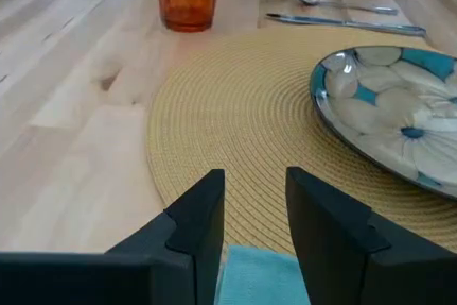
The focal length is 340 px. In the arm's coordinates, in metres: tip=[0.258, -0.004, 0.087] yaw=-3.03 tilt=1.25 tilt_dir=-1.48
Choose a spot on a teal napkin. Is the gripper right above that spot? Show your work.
Teal napkin: at (261, 288)
Spot straight below the gripper: below the picture
Offset right in the picture ≈ 0.014 m
Offset up in the picture ≈ 0.010 m
Picture right, in the arm's axes = (cos(yaw), sin(yaw)) = (cos(-3.03), sin(-3.03)) = (-0.994, -0.111)
Picture up, in the arm's axes = (-sin(yaw), cos(yaw)) = (0.111, -0.994)
Move = offset right × picture right + offset up × picture up = 0.014 × (-0.994, -0.111) + 0.010 × (0.111, -0.994) = (-0.013, -0.011) m
Target = tip + move = (0.258, -0.004) + (-0.013, -0.011) = (0.245, -0.015) m
Distance to move = √((-0.013)² + (-0.011)²) = 0.017 m
Lined up (within 0.02 m)? 0.017 < 0.02, so yes
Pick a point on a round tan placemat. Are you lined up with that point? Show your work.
Round tan placemat: at (235, 122)
Spot straight below the gripper: below the picture
Offset right in the picture ≈ 0.004 m
Offset up in the picture ≈ 0.153 m
Picture right, in the arm's axes = (cos(yaw), sin(yaw)) = (cos(-3.03), sin(-3.03)) = (-0.994, -0.111)
Picture up, in the arm's axes = (-sin(yaw), cos(yaw)) = (0.111, -0.994)
Move = offset right × picture right + offset up × picture up = 0.004 × (-0.994, -0.111) + 0.153 × (0.111, -0.994) = (0.013, -0.153) m
Target = tip + move = (0.258, -0.004) + (0.013, -0.153) = (0.271, -0.157) m
Distance to move = √(0.013² + (-0.153)²) = 0.154 m
Lined up (within 0.02 m)? 0.154 ≥ 0.02, so no
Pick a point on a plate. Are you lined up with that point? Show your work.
Plate: at (442, 121)
Spot straight below the gripper: below the picture
Offset right in the picture ≈ 0.181 m
Offset up in the picture ≈ 0.158 m
Picture right, in the arm's axes = (cos(yaw), sin(yaw)) = (cos(-3.03), sin(-3.03)) = (-0.994, -0.111)
Picture up, in the arm's axes = (-sin(yaw), cos(yaw)) = (0.111, -0.994)
Move = offset right × picture right + offset up × picture up = 0.181 × (-0.994, -0.111) + 0.158 × (0.111, -0.994) = (-0.162, -0.177) m
Target = tip + move = (0.258, -0.004) + (-0.162, -0.177) = (0.096, -0.181) m
Distance to move = √((-0.162)² + (-0.177)²) = 0.240 m
Lined up (within 0.02 m)? 0.240 ≥ 0.02, so no
